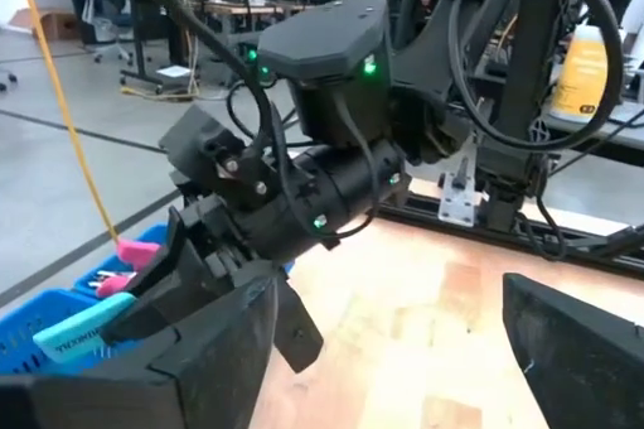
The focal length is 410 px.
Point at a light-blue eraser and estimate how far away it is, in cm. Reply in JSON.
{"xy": [69, 340], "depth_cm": 23.2}
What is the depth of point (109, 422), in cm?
4.5
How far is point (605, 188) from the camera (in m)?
2.94
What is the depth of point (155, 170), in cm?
254.5
